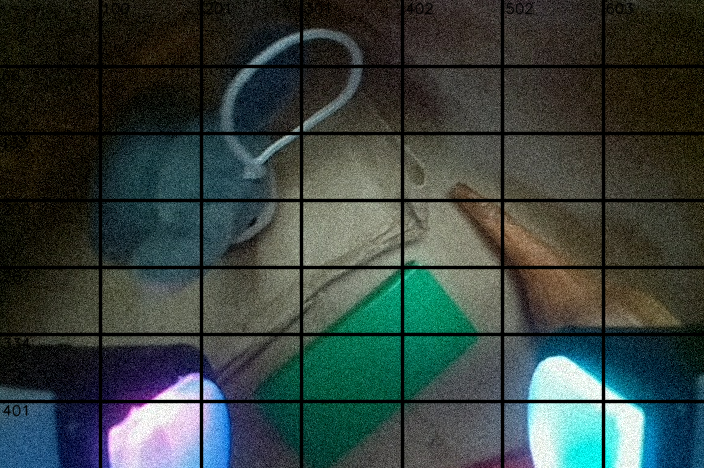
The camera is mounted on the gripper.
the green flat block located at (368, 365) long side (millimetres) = 61
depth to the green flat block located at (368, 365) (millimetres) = 114
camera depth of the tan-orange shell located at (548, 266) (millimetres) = 114
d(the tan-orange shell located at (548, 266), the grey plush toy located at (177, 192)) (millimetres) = 101
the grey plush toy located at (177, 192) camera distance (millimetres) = 90
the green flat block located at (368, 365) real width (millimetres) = 30
